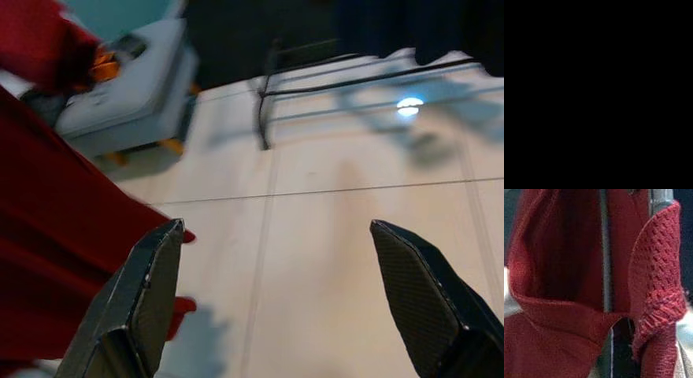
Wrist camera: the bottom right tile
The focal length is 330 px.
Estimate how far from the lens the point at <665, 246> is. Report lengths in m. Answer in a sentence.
The point at <665, 246> appears at a camera distance of 0.066 m.

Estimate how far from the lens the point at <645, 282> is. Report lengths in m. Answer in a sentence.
The point at <645, 282> appears at a camera distance of 0.068 m.

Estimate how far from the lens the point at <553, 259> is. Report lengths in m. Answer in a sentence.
The point at <553, 259> appears at a camera distance of 0.162 m.

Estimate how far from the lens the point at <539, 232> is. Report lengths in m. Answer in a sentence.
The point at <539, 232> appears at a camera distance of 0.157 m.

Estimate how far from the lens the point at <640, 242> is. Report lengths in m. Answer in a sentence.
The point at <640, 242> appears at a camera distance of 0.069 m.

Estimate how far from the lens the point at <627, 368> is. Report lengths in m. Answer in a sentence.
The point at <627, 368> appears at a camera distance of 0.072 m.

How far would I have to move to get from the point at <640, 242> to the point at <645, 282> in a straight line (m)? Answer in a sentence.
Taking depth into account, the point at <640, 242> and the point at <645, 282> are 0.009 m apart.

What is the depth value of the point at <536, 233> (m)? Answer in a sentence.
From the lens, the point at <536, 233> is about 0.157 m away.

